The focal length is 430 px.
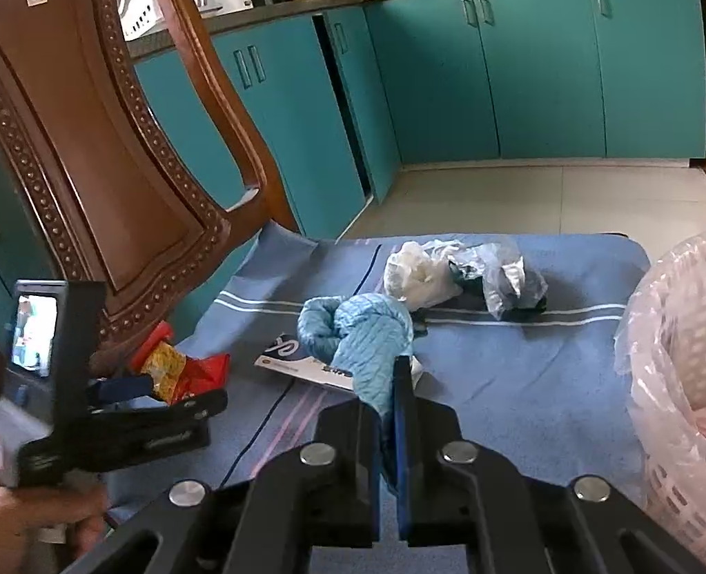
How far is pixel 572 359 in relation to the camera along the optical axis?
0.27m

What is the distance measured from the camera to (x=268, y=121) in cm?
102.1

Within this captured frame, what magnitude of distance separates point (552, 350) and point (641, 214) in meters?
1.13

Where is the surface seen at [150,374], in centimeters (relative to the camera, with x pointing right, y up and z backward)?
(-17.4, -7.6, -32.9)

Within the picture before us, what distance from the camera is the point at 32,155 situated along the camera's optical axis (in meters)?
0.27

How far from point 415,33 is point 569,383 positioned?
148.7 cm

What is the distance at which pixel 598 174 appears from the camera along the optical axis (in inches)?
52.20

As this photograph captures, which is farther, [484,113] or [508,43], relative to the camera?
[484,113]

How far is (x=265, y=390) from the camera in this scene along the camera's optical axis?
350mm

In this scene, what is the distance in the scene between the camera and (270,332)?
41.9cm

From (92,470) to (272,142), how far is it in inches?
38.97

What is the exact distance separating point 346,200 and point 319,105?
327mm

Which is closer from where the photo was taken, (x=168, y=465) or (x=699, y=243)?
(x=699, y=243)

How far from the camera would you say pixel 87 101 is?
1.035 feet

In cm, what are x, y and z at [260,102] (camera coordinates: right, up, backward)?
(-24.2, 46.3, -99.1)

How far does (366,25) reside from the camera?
54.49 inches

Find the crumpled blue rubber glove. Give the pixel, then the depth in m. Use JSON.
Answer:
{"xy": [356, 343], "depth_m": 0.139}

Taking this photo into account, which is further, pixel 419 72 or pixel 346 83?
pixel 419 72
